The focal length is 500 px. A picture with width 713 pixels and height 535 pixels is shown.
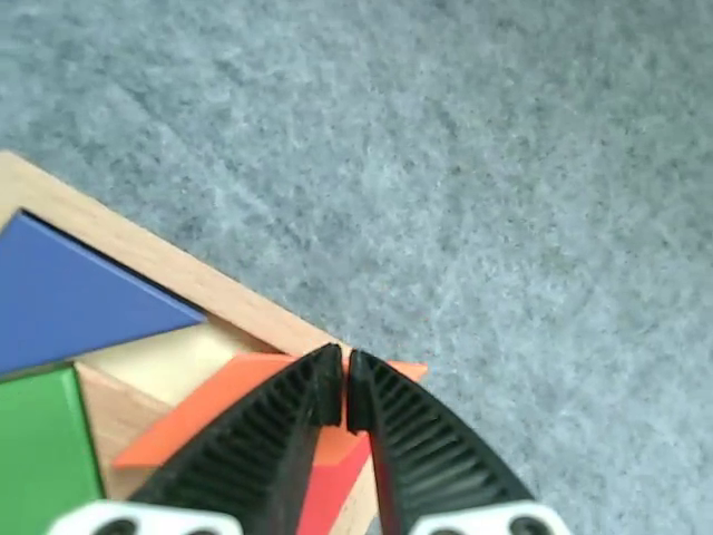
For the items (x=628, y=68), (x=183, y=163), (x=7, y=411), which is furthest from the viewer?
(x=628, y=68)

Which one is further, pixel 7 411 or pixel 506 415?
pixel 506 415

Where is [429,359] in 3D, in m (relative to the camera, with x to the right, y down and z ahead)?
(0.018, 0.027, 0.150)

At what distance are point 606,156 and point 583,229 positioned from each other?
2.8 cm

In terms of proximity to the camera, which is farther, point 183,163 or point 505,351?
point 505,351

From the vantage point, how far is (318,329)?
0.132m

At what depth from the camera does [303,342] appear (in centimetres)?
13.0

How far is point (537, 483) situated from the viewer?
0.160 m

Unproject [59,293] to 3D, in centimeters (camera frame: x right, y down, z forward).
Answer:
(-6.9, 0.6, 11.2)

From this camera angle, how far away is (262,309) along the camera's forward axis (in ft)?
0.416

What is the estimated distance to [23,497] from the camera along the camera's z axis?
0.354 feet

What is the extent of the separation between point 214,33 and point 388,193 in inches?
2.49

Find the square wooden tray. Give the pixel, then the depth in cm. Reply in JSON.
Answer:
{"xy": [133, 262], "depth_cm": 11.8}

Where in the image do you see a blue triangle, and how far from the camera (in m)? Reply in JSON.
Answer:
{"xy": [67, 297], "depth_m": 0.113}

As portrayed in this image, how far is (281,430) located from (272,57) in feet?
0.328

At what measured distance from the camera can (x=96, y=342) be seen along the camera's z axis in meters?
0.114

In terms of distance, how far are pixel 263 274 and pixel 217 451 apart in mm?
57

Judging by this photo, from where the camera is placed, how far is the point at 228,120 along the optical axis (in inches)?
5.31

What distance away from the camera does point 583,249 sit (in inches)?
6.65
